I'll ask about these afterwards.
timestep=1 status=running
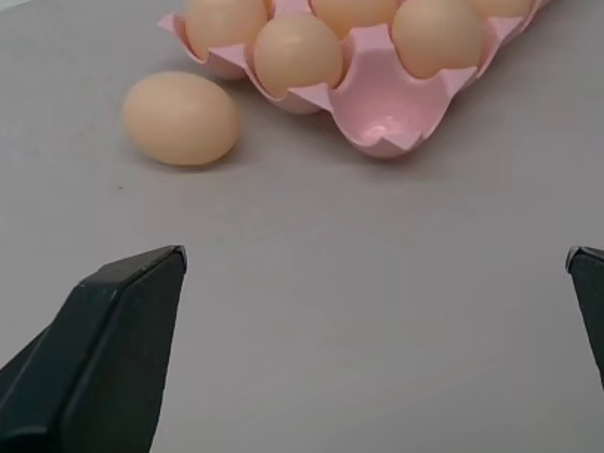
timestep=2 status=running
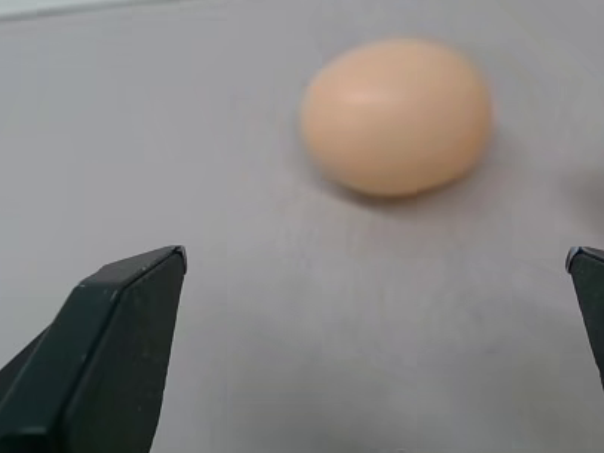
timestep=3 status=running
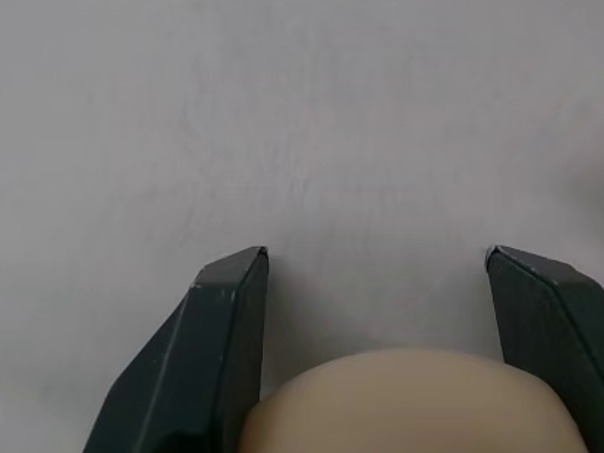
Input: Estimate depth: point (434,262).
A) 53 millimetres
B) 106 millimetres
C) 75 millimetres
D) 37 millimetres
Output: B
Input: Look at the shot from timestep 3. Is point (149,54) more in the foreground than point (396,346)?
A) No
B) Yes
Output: A
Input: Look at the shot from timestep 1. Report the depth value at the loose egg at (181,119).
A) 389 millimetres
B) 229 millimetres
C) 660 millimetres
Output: B
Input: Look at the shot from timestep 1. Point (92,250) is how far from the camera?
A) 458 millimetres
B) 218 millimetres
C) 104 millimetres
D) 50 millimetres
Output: B
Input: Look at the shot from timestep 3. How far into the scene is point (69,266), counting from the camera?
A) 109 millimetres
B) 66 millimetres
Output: A
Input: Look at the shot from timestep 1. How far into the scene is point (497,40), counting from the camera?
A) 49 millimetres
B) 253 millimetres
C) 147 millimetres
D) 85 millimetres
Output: B
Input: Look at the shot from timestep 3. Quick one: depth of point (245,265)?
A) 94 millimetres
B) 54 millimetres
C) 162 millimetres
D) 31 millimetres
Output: A
